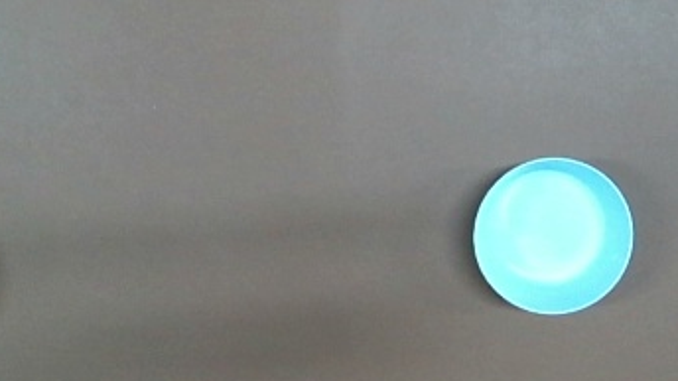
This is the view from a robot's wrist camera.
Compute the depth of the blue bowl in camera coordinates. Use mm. About 612 mm
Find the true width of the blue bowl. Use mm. About 120 mm
